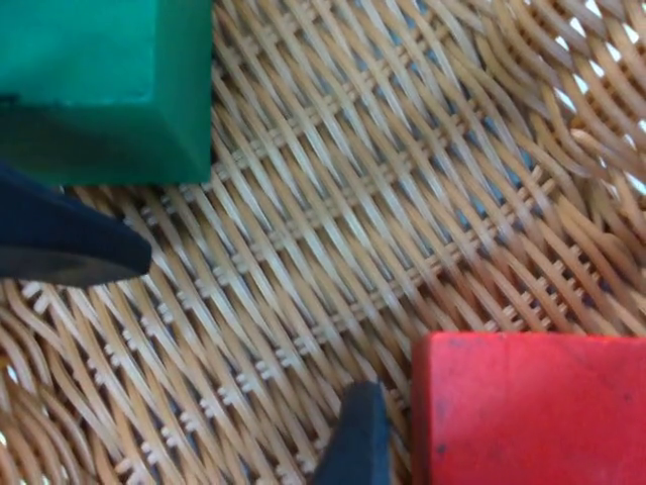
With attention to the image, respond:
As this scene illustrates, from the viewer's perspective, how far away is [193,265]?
0.153 m

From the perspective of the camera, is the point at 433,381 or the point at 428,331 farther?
the point at 428,331

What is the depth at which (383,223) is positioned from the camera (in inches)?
5.98

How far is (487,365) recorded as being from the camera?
96 mm

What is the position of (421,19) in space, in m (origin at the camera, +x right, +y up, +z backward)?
(0.025, 0.061, -0.158)

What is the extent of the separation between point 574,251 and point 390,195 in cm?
4.6

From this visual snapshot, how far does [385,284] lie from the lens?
0.150m

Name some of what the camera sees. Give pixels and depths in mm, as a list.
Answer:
- red cube (534,408): 95 mm

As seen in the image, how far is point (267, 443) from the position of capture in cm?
14.6

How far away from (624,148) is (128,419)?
5.16 inches

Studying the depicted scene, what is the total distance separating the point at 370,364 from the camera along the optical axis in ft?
0.488

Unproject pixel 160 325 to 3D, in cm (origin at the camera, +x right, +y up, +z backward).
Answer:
(-3.9, -1.6, -15.0)

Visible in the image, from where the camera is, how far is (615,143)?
0.140m

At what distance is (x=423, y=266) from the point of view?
0.150m

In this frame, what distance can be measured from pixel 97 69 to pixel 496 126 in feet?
0.311

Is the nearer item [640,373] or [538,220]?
[640,373]

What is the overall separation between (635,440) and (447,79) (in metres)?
0.098
